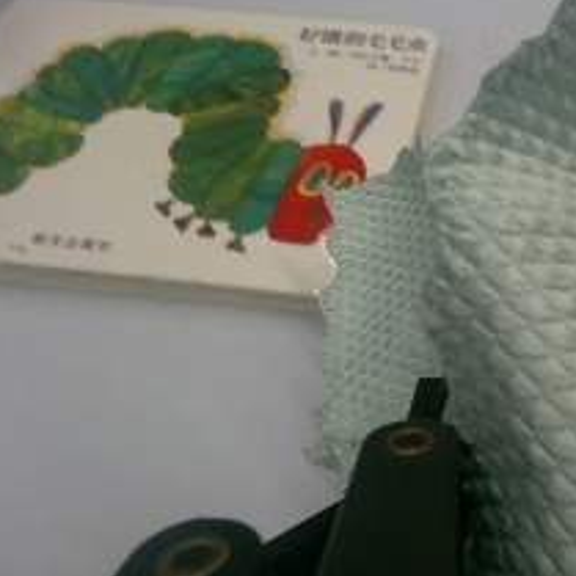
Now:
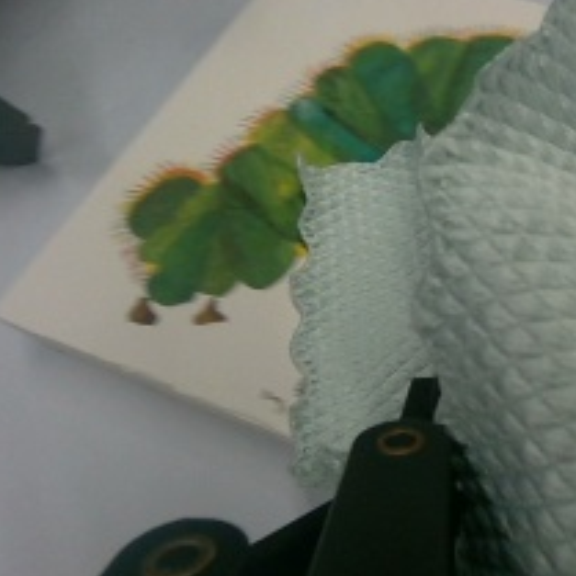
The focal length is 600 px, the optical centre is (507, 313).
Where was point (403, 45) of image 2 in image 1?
[99, 45]
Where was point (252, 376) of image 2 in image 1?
[3, 240]
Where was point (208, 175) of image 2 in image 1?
out of view
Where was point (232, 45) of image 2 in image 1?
out of view
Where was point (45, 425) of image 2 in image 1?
out of view
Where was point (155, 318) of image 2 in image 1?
out of view
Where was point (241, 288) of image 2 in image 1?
out of view
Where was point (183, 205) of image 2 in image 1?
out of view
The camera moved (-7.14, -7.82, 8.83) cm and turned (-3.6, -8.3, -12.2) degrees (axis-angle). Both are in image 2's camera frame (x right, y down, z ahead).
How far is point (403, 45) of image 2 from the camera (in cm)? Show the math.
Match in image 1: (99, 45)
Lens distortion: small
Corrected for the turn = (99, 45) rotated by (3.6, 8.3, 12.2) degrees = (268, -48)
Disparity in x = 268 - 403 = -135 px
Pixels from centre = 268 - 507 = -239 px
Depth = (focal length * move right - pixels from centre * move ahead) / disparity = (600 * (-7.14) - (-239) * 8.83) / (-135) = (-4284 - (-2110.37)) / (-135) = -2173.63 / (-135) = 16.1 cm
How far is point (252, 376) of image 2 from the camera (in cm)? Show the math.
Match in image 1: (3, 240)
Lens distortion: too large to triangulate
Estimated depth: about 11.7 cm
